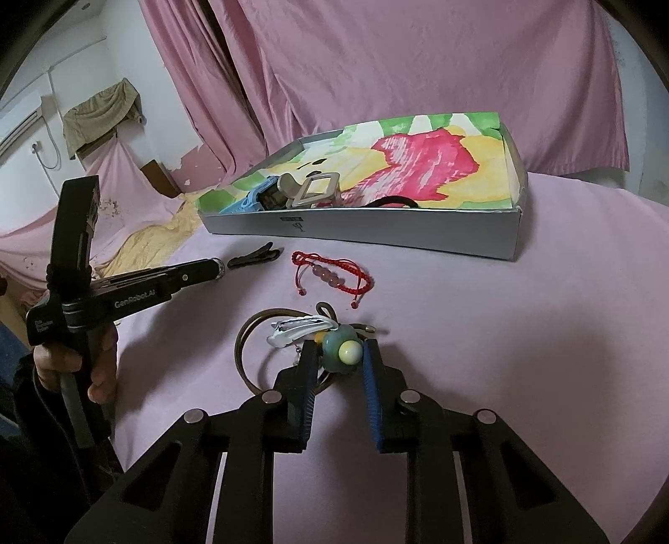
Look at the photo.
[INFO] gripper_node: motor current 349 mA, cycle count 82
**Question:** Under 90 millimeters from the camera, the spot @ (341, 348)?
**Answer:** Nope.

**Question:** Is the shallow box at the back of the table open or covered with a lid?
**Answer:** The box is open, with no lid on it.

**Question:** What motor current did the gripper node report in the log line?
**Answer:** The reported motor current was 349 mA.

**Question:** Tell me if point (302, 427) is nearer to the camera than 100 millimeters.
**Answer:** Yep.

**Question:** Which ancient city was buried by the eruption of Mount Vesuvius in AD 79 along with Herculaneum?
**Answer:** Pompeii

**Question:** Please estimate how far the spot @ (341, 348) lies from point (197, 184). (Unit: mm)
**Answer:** 2388

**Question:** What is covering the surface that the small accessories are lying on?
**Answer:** A pale pinkish-purple cloth

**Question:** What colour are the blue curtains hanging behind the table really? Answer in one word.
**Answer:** Pink

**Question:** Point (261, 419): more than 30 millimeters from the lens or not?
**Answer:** Yep.

